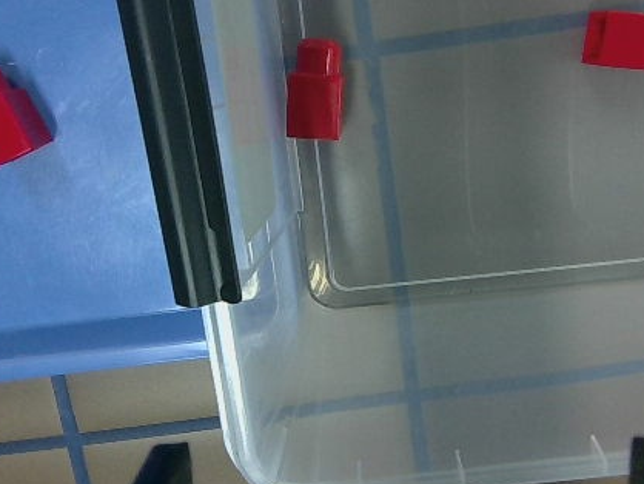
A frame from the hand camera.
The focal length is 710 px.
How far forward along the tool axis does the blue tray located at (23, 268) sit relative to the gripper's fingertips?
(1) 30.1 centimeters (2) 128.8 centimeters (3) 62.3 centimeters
1
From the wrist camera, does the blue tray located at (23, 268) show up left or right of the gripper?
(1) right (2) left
2
